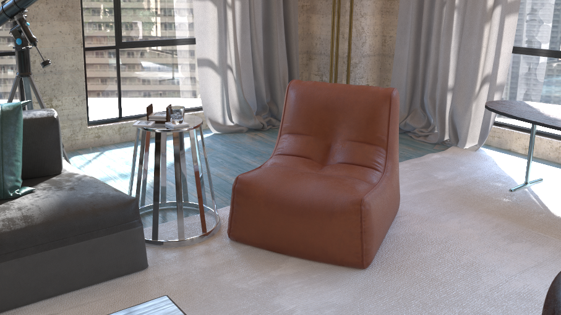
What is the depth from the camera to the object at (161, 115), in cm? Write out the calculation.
Edges: (133, 123), (189, 126)
Real size across the line of sight ≈ 29.7 cm
Size in pixels = √((189 − 133)² + (126 − 123)²) = 56 px
Focal length ≈ 550 px
Distance = focal length × real size / size in pixels = 550 × 29.7 / 56 = 291.7 cm
